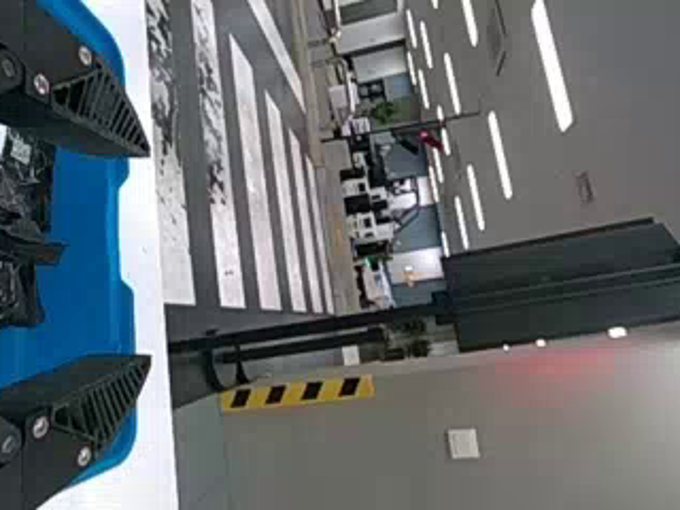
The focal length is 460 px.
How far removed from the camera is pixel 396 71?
8484mm

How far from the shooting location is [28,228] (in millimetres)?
283

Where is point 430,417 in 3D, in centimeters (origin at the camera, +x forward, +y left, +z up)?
(220.8, -41.9, -76.7)

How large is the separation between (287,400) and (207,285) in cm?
74.1

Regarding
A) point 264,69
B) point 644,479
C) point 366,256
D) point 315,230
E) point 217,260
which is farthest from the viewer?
point 366,256

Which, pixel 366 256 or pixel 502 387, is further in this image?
pixel 366 256

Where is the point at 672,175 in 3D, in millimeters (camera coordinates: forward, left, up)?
(2974, -2039, 492)

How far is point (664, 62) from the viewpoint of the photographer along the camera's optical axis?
2.888 metres

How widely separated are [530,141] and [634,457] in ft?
13.077

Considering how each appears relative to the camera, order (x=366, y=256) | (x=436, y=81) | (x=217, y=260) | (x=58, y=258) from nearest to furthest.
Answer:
(x=58, y=258) < (x=217, y=260) < (x=436, y=81) < (x=366, y=256)

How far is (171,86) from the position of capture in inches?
93.31

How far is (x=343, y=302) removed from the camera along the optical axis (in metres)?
7.205

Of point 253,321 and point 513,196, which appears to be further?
point 513,196

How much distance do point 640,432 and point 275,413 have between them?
164.2 cm

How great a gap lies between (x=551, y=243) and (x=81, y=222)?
1577 millimetres

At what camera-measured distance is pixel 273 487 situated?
226.7 cm

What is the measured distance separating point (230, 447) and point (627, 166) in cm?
328.8

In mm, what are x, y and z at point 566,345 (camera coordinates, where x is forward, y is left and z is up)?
(2345, -1105, -445)

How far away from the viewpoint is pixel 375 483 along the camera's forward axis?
2.203 m

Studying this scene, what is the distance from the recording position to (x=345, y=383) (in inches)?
90.63

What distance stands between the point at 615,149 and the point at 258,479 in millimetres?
3384

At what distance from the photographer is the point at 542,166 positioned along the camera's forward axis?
506.5 cm

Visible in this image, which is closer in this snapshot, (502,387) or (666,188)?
(502,387)
